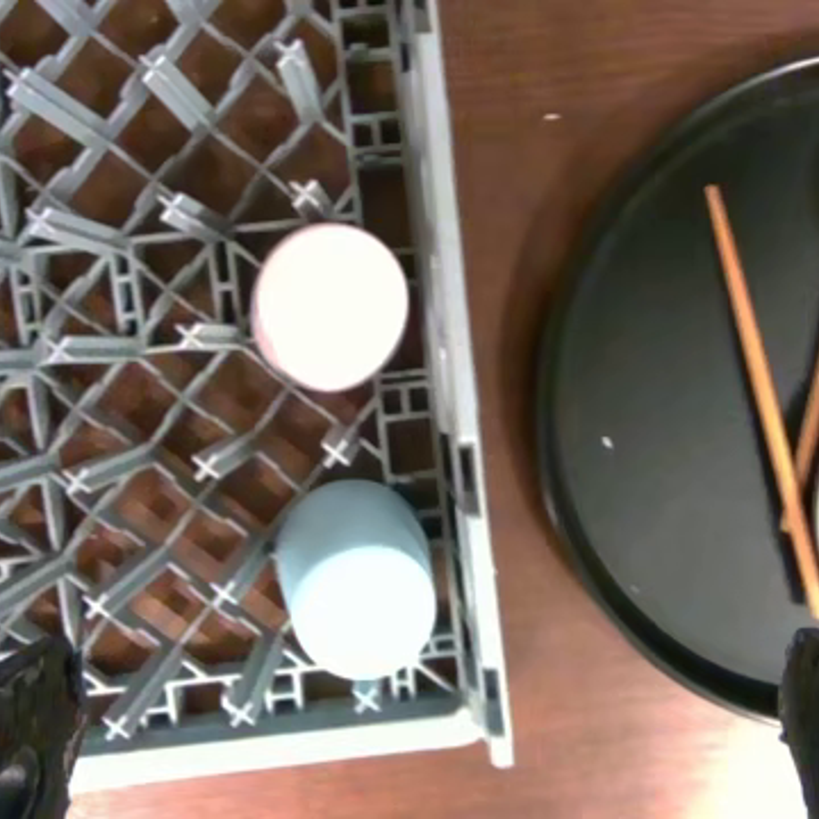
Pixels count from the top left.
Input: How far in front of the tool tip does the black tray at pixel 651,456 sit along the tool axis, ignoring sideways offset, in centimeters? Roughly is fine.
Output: 28 centimeters
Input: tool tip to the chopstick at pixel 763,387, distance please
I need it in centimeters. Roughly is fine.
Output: 34 centimeters
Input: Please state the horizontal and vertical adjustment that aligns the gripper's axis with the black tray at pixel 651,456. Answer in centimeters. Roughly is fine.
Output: 12 centimeters right; 13 centimeters down
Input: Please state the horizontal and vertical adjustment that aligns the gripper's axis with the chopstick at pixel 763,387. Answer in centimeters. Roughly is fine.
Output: 17 centimeters right; 9 centimeters down
